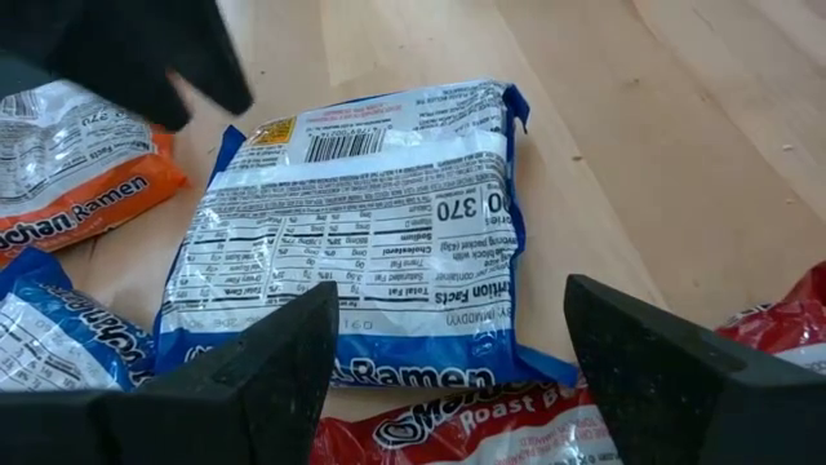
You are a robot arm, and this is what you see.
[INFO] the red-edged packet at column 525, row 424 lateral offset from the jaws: 2.0 cm right
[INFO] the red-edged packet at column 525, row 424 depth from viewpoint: 11.2 cm
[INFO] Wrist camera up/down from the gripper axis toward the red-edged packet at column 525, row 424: down
